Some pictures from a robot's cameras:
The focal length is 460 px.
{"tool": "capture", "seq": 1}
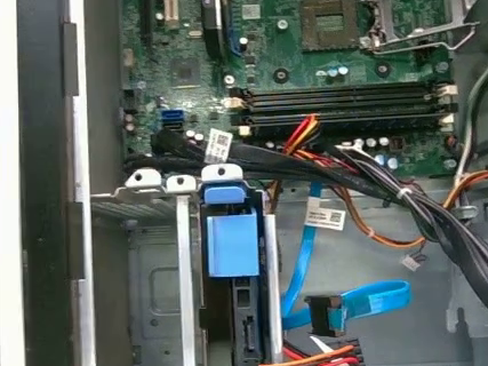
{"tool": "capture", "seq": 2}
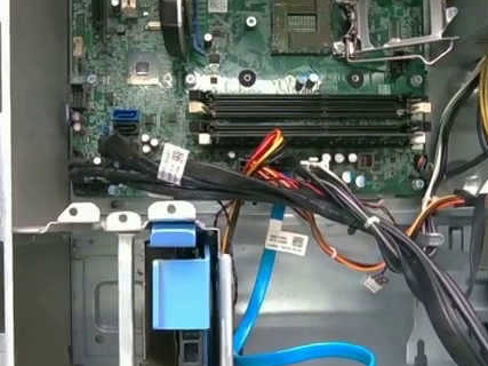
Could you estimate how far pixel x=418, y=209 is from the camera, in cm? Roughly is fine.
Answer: Around 32 centimetres.
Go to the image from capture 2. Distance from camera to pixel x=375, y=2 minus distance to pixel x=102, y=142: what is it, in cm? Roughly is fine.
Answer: Around 6 centimetres.
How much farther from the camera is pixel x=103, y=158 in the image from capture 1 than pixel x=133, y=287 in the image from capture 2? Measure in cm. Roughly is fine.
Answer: 10 centimetres.
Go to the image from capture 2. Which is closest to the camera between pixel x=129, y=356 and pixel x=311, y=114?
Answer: Pixel x=129, y=356.
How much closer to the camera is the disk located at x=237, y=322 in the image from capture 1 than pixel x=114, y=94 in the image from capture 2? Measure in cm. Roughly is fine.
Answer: 12 centimetres.
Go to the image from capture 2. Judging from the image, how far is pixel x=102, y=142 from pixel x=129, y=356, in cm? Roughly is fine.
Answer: Around 14 centimetres.
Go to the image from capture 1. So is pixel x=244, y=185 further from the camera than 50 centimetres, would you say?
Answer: No.
